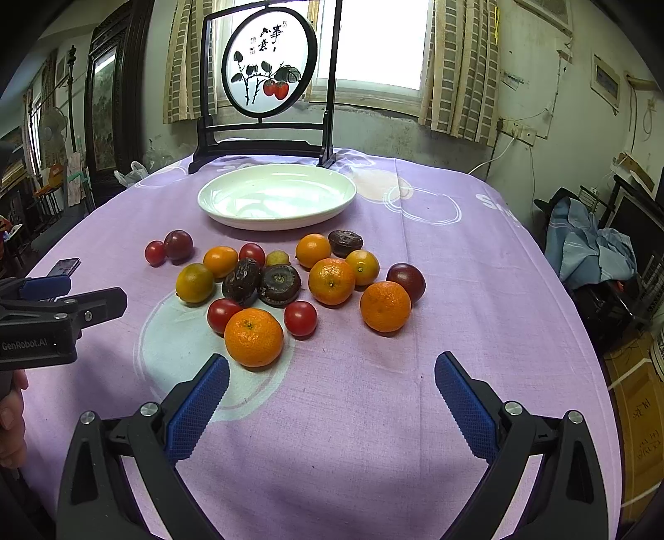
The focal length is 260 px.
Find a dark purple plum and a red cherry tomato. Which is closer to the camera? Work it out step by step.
Dark purple plum: at (407, 281), depth ≈ 23.4 cm
Red cherry tomato: at (300, 318), depth ≈ 20.8 cm
Comparison: 20.8 < 23.4
Answer: red cherry tomato
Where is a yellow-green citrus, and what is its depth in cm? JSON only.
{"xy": [194, 283], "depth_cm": 21.8}
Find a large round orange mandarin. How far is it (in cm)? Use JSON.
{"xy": [254, 337], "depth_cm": 17.3}
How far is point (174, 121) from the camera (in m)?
0.868
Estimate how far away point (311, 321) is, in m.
0.211
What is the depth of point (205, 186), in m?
0.376
